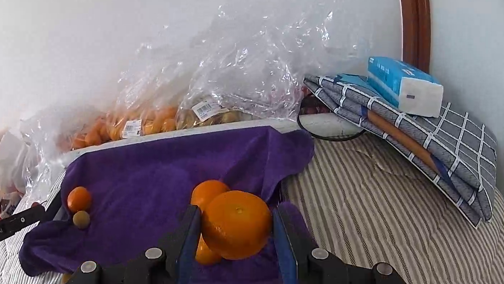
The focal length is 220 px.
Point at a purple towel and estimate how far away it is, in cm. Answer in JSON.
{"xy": [141, 186], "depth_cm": 28.2}
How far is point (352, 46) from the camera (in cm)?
38.0
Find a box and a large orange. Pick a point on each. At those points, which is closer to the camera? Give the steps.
Box: pixel (412, 91), depth ≈ 23.2 cm
Large orange: pixel (237, 219), depth ≈ 10.5 cm
Comparison: 10.5 < 23.2
Closer to the camera: large orange
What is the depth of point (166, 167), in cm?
30.2
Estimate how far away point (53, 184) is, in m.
0.334
